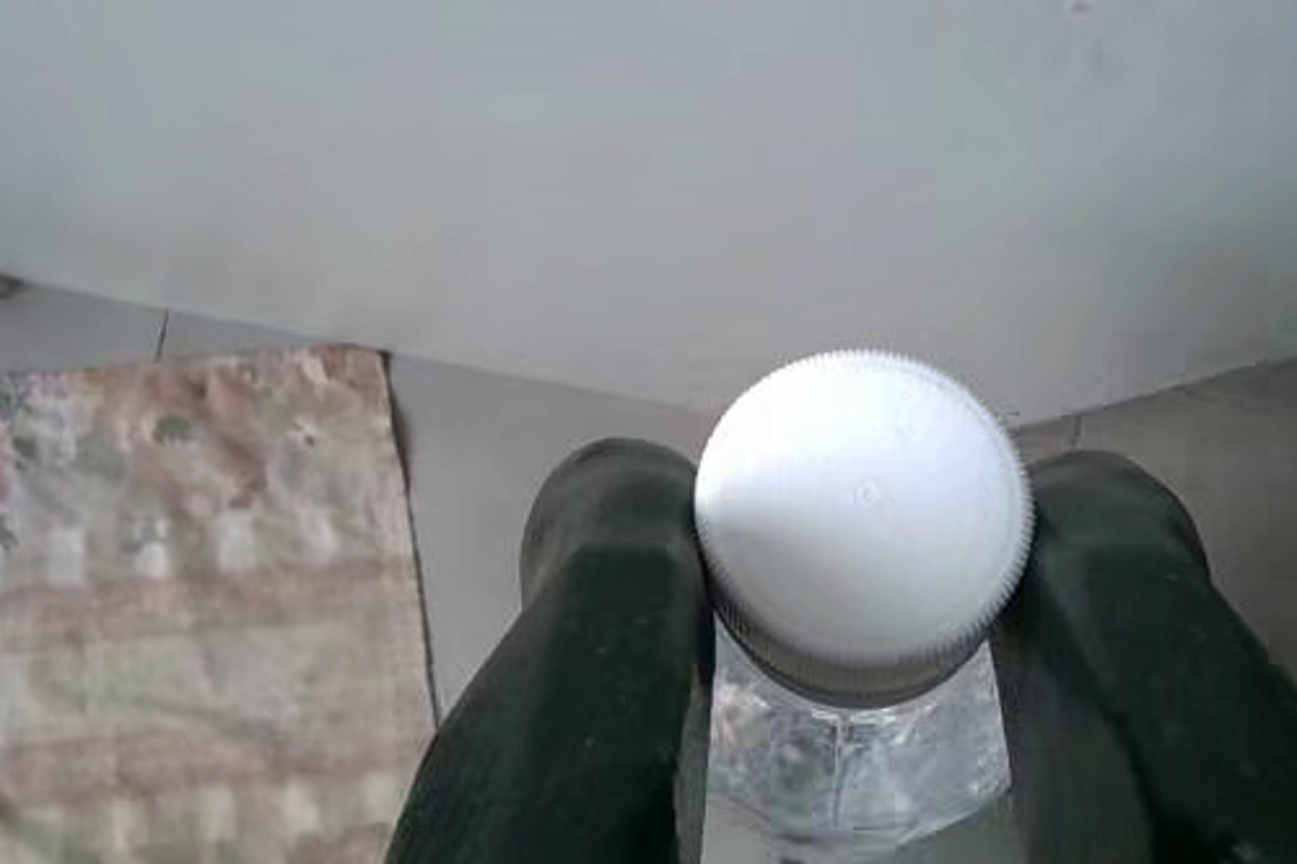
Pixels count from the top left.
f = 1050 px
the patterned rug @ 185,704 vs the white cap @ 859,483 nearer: white cap
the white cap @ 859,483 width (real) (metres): 0.03
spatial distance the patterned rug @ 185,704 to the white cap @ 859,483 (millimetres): 689
